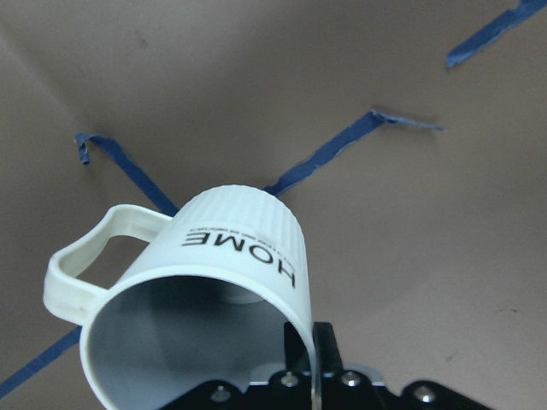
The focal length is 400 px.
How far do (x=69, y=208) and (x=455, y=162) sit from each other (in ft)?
0.761

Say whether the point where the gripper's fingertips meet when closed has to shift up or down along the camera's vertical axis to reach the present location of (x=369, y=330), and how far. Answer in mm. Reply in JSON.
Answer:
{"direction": "down", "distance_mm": 24}

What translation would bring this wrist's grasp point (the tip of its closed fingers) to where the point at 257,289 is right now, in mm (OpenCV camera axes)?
(-18, -30, -31)

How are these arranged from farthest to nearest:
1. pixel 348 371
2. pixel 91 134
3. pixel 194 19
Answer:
pixel 91 134, pixel 194 19, pixel 348 371

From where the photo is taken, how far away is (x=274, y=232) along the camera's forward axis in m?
0.171

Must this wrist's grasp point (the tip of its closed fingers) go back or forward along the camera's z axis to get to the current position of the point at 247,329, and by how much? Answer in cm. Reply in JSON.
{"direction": "forward", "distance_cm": 5.2}

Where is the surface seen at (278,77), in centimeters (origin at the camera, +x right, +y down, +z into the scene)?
(0.1, -6.9, 21.1)

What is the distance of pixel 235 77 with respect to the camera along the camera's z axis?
0.700 feet

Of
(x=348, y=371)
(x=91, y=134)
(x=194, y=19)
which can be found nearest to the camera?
(x=348, y=371)

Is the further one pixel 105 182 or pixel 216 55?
pixel 105 182

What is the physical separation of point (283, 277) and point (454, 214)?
0.132 m

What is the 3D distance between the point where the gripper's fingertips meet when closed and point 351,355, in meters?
0.123

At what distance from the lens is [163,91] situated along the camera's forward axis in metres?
0.219

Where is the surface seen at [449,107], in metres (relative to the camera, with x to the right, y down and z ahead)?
(0.091, -0.052, 0.209)

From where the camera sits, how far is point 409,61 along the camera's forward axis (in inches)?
7.99

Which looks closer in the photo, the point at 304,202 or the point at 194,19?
the point at 194,19

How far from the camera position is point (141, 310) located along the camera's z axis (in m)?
0.184

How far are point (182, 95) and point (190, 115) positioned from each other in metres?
0.012

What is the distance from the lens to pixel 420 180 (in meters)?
0.223

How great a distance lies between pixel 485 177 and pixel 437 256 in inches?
2.11

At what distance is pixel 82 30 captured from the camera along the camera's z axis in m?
0.212

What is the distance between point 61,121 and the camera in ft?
0.756

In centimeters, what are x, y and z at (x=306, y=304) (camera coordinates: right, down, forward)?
(1.2, 3.8, 15.3)

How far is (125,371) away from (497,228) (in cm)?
20.8

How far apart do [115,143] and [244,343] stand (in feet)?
0.444

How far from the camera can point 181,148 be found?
229mm

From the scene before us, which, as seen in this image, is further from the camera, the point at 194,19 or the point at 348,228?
the point at 348,228
